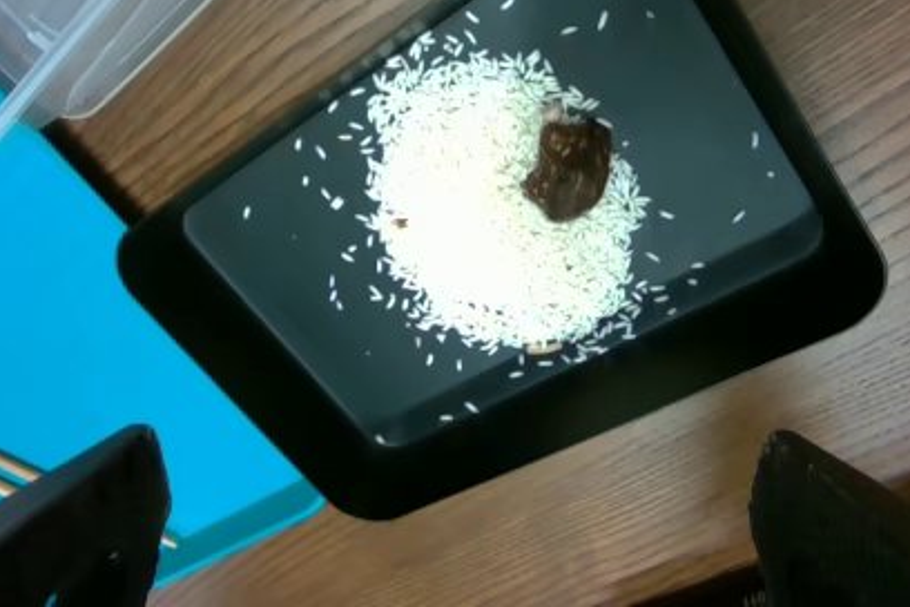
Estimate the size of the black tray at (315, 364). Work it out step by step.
True size ≈ 27.5 cm
Edge pixels: (225, 390), (775, 75)
Size in pixels = √((775 - 225)² + (390 - 75)²) = 634 px
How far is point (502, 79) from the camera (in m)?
0.291
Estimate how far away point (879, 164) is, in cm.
28.4
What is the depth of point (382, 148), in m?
0.314
